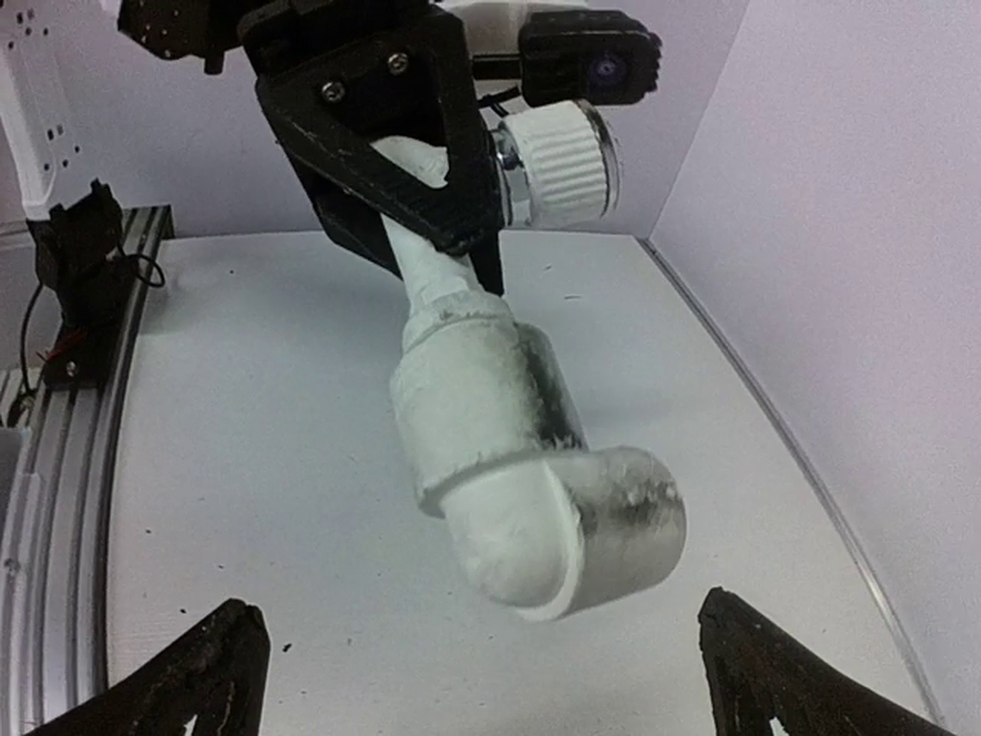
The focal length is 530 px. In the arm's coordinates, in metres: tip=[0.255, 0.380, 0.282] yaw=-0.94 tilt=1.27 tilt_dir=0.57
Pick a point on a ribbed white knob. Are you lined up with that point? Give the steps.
Ribbed white knob: pixel (567, 157)
Where the gripper would land, going straight down: (490, 632)
Gap right in the picture ≈ 0.013 m
Gap up in the picture ≈ 0.107 m
Picture right, in the arm's axes = (cos(yaw), sin(yaw)) = (cos(-0.94), sin(-0.94)) = (0.590, -0.808)
Picture up, in the arm's axes = (-sin(yaw), cos(yaw)) = (0.808, 0.590)
Move = gap right · picture right + gap up · picture up = 0.013 · (0.590, -0.808) + 0.107 · (0.808, 0.590) = (0.094, 0.053) m
Goal = tip + move = (0.255, 0.380) + (0.094, 0.053) = (0.349, 0.433) m
Length of the move = √(0.094² + 0.053²) = 0.108 m
Lined up (within 0.02 m)? 0.108 ≥ 0.02, so no
